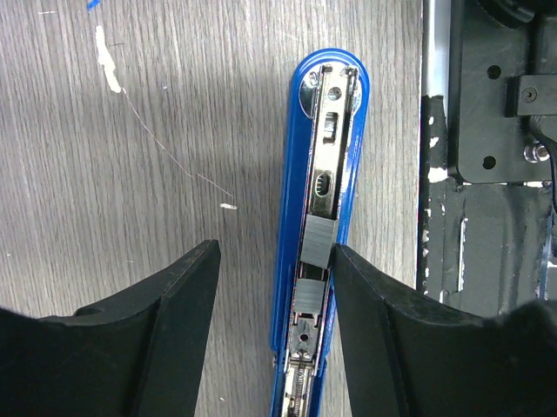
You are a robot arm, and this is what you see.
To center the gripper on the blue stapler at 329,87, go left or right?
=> Right.
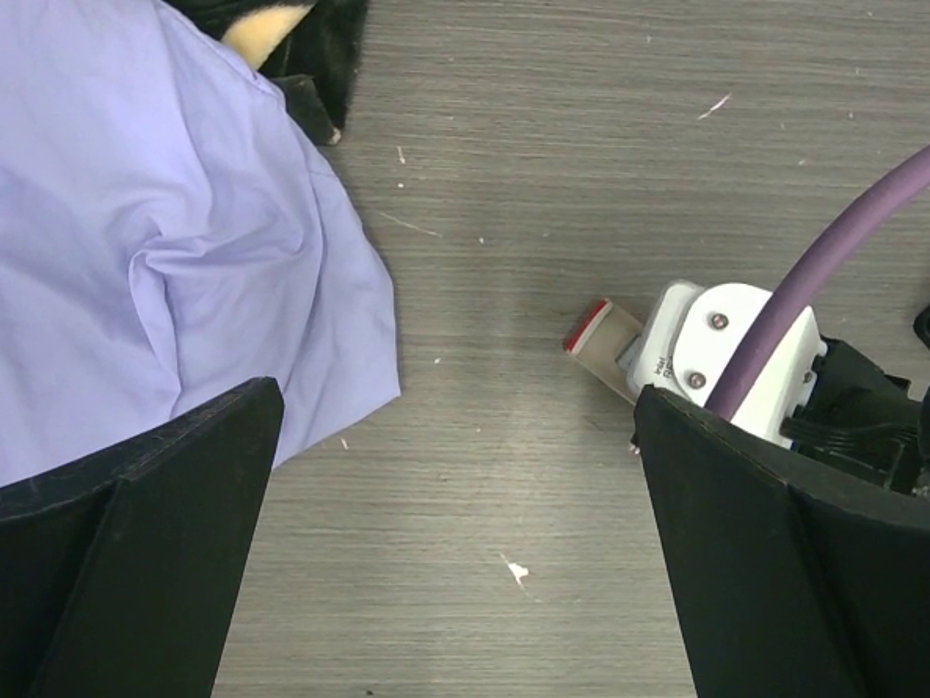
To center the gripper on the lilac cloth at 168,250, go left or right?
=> Left.
